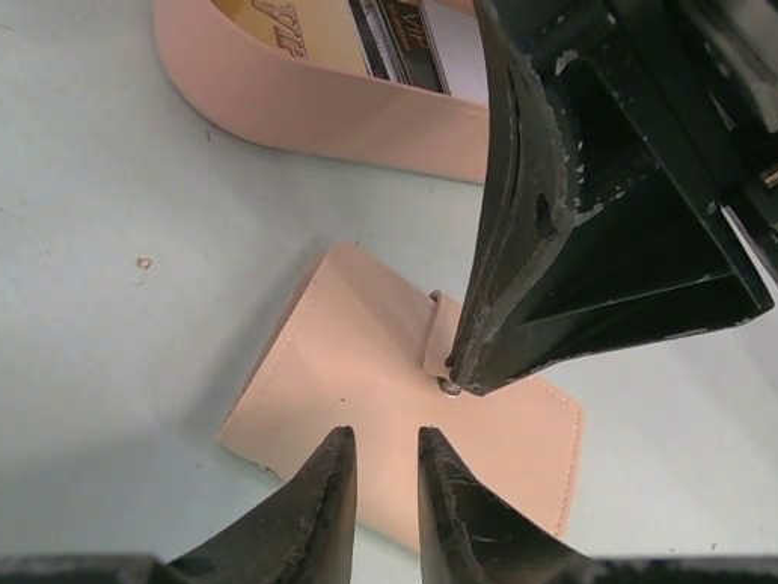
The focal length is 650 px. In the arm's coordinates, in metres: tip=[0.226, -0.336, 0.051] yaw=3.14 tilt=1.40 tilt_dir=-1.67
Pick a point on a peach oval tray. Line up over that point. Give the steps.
Peach oval tray: at (288, 104)
Spot straight below the gripper: (385, 441)
Gap right in the picture: about -0.027 m
Gap up in the picture: about 0.112 m
Picture right, in the arm's axes = (cos(yaw), sin(yaw)) = (cos(3.14), sin(3.14)) = (-1.000, 0.002)
Picture up, in the arm's axes = (-sin(yaw), cos(yaw)) = (-0.002, -1.000)
Move = gap right * picture right + gap up * picture up = -0.027 * (-1.000, 0.002) + 0.112 * (-0.002, -1.000) = (0.027, -0.112) m
New position = tip + move = (0.226, -0.336) + (0.027, -0.112) = (0.253, -0.448) m
Length of the move = sqrt(0.027^2 + (-0.112)^2) = 0.115 m
Lined up before moving (within 0.02 m)? 0.115 >= 0.02, so no
